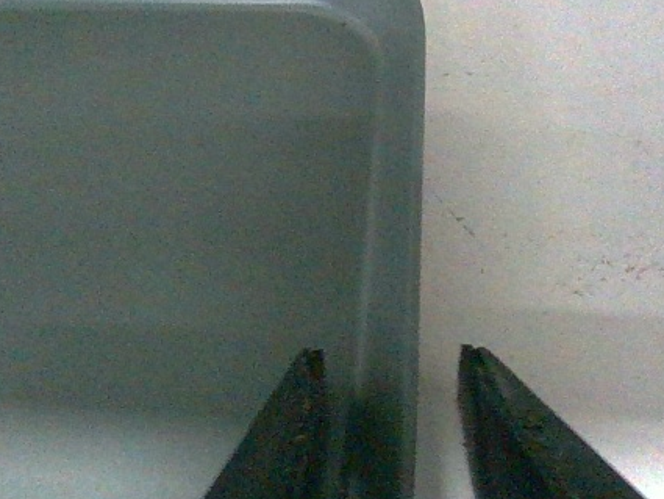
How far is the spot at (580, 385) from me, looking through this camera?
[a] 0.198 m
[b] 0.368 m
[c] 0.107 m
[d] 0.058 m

c

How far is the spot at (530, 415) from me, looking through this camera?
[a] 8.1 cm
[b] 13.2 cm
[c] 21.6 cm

a

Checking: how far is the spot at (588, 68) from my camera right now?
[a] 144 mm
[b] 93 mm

a

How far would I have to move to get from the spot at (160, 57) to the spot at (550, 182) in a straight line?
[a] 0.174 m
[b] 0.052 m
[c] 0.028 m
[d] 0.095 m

d

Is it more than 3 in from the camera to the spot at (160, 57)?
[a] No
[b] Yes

b

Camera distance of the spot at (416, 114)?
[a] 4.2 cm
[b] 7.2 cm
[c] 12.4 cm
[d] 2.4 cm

c

